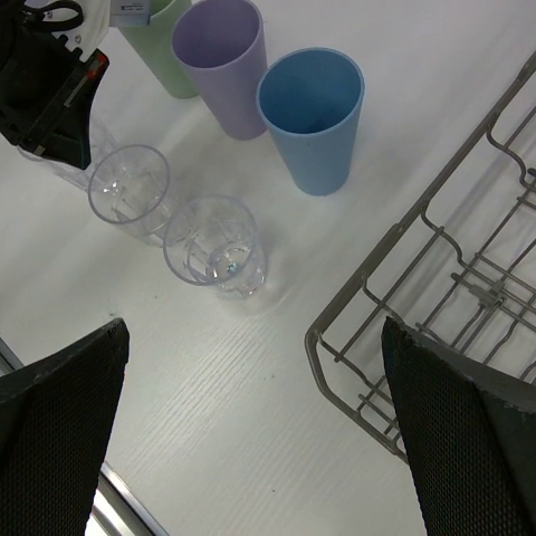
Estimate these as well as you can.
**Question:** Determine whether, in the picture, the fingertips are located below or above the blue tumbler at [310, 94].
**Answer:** In the picture, the fingertips are below the blue tumbler at [310, 94].

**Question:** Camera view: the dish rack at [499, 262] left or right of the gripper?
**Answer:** My answer: right.

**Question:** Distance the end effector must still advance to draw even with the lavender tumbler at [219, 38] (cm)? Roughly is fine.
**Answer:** 38cm or so.

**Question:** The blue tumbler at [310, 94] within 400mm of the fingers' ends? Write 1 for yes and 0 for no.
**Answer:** 1

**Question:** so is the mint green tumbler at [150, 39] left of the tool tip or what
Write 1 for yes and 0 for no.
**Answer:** 1

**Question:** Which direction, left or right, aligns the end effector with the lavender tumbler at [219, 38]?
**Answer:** Pretty sure it's left.

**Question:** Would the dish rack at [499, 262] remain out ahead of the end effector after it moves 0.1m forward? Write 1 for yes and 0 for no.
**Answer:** 1

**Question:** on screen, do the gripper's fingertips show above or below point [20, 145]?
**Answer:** The gripper's fingertips appear below point [20, 145] in the image.

